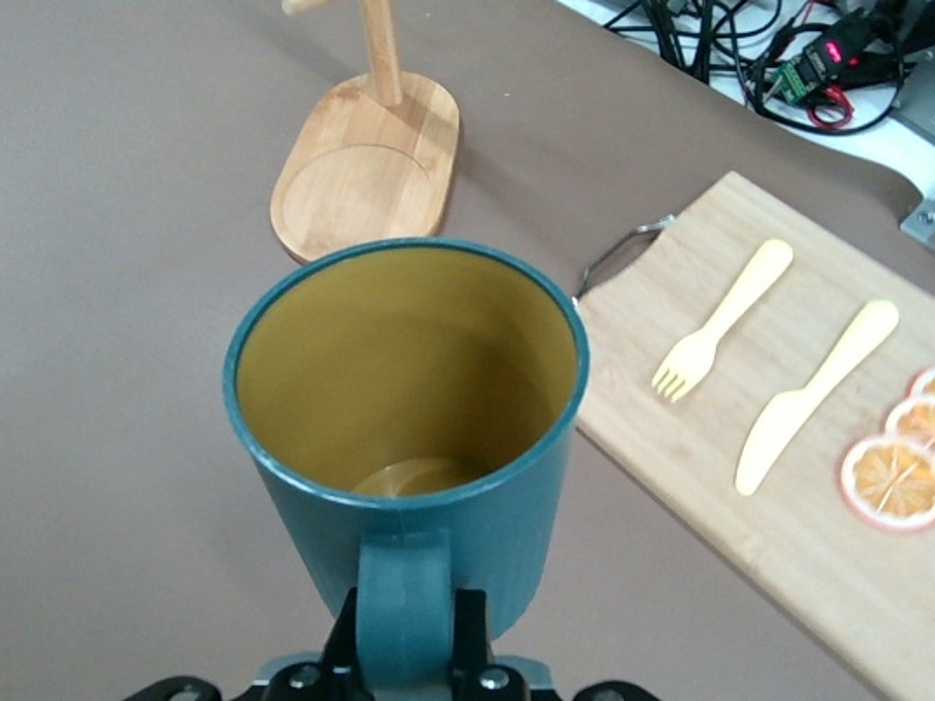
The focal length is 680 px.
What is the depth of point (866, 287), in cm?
46.3
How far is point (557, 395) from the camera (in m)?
0.17
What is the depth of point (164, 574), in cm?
41.4
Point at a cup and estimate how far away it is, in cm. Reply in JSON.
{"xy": [407, 376], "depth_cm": 20.7}
